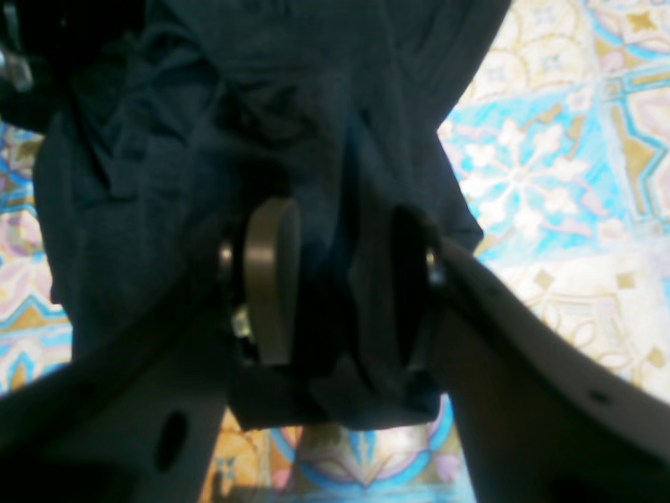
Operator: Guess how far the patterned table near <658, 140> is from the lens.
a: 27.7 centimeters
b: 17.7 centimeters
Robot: b
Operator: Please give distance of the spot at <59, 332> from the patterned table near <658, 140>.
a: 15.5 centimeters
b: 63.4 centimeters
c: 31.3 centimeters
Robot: c
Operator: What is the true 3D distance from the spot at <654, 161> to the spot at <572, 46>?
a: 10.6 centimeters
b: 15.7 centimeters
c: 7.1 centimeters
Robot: c
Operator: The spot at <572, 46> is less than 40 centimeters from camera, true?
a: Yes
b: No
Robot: a
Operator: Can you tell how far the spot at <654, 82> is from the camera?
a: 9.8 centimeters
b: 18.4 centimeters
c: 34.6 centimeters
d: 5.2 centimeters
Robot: b
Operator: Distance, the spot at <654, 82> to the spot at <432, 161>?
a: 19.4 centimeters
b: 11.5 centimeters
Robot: b
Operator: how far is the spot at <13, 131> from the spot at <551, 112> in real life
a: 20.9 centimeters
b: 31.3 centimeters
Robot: b
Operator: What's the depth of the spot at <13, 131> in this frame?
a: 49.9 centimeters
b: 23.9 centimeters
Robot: b
